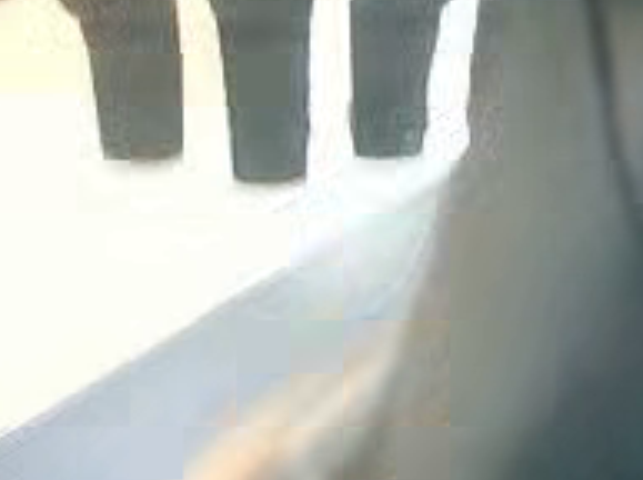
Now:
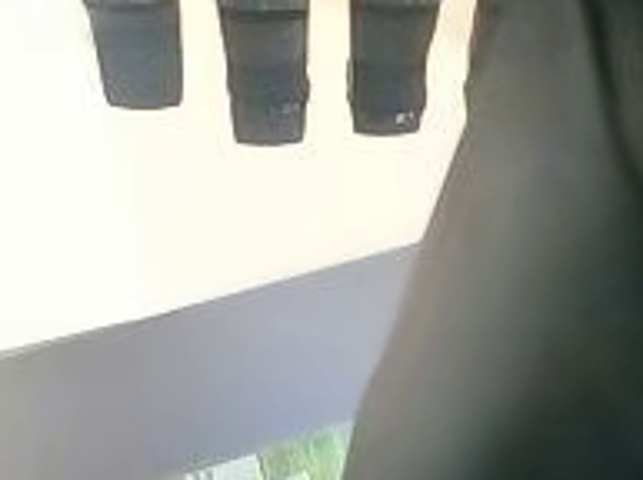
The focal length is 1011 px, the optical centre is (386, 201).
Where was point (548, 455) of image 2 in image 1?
on the gripper
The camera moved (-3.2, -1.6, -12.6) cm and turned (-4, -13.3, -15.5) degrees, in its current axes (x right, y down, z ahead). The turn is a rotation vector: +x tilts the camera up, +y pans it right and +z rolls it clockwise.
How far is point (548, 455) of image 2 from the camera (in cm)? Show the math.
Same point in image 1: it moves with the camera, so can't triangulate
Estimated depth ≈ 6.2 cm
